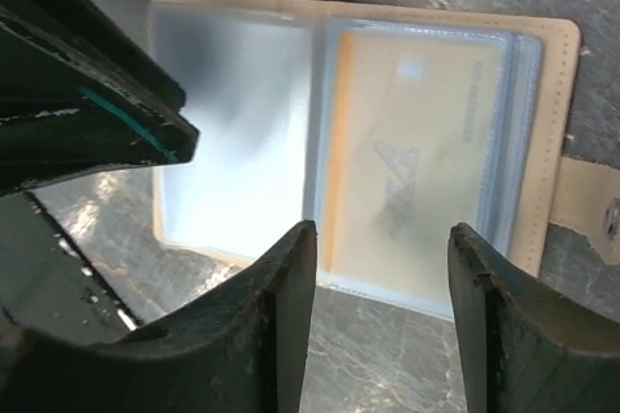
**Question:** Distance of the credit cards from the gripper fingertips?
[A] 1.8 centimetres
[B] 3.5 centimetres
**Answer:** B

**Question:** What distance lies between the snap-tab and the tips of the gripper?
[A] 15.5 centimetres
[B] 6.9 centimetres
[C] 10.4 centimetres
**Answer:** B

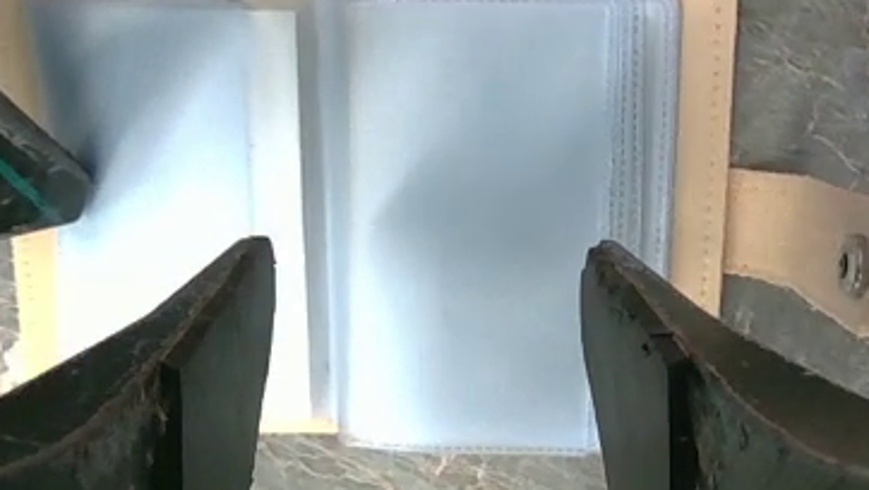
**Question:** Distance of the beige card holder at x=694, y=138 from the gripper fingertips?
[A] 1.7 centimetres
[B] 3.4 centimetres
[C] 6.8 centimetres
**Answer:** C

